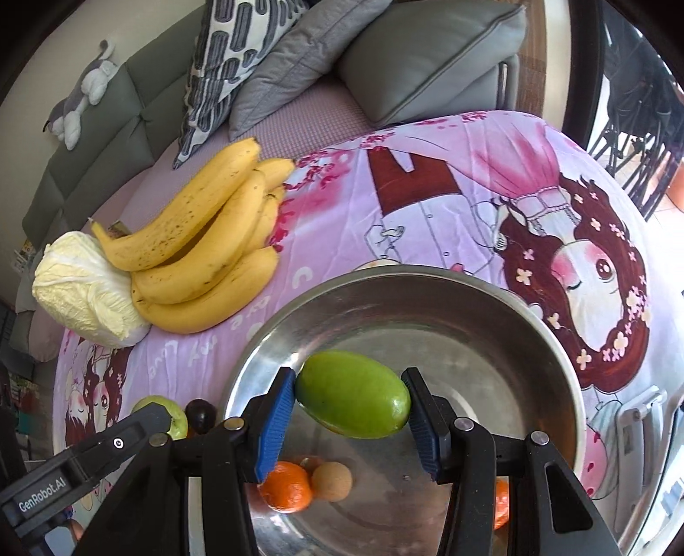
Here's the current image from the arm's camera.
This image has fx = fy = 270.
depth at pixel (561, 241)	6.5 in.
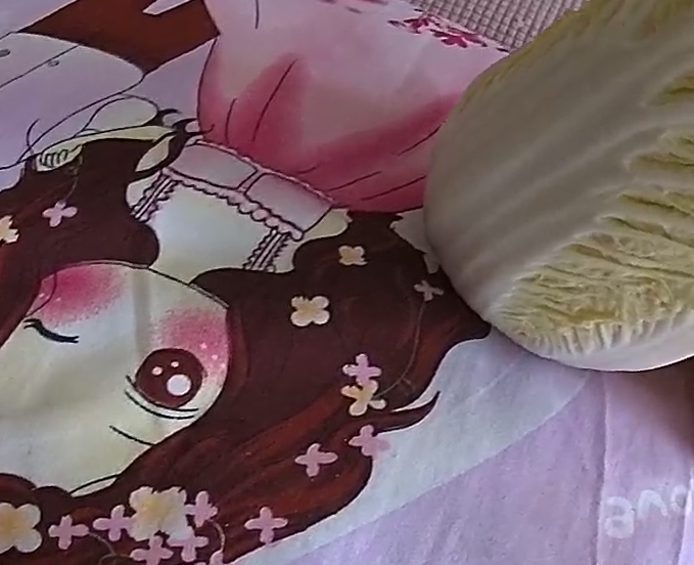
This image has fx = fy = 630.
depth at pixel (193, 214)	8.6 in.
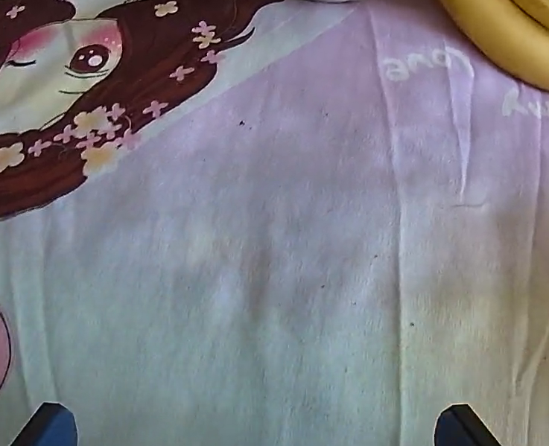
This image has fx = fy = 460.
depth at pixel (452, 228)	7.2 in.
